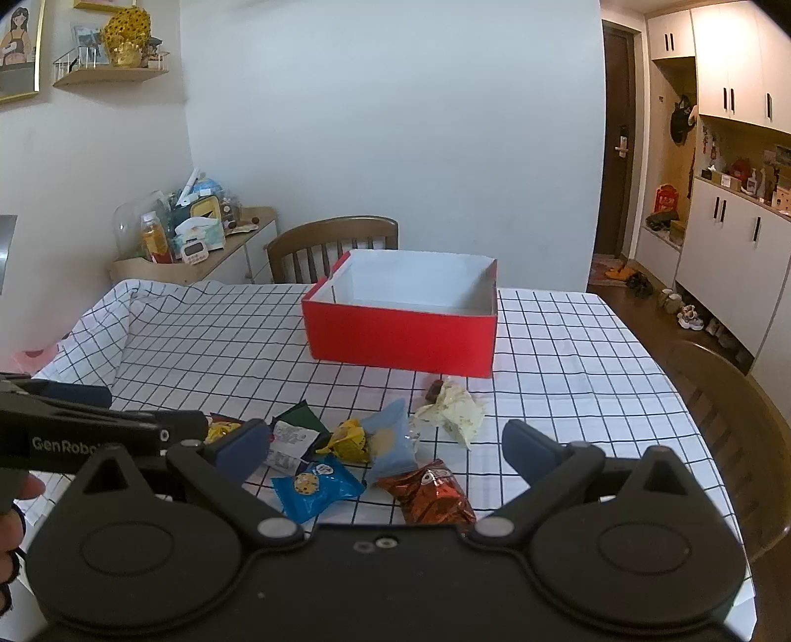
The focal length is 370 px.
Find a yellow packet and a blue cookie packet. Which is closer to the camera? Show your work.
Yellow packet: pixel (347, 442), depth: about 38.9 cm
Blue cookie packet: pixel (325, 482), depth: about 34.7 cm
Comparison: 34.7 < 38.9
Answer: blue cookie packet
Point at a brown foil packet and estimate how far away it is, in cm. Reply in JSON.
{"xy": [429, 493], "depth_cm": 31.5}
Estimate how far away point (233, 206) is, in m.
1.25
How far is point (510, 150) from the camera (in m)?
1.15
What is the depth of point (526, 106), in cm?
104.7
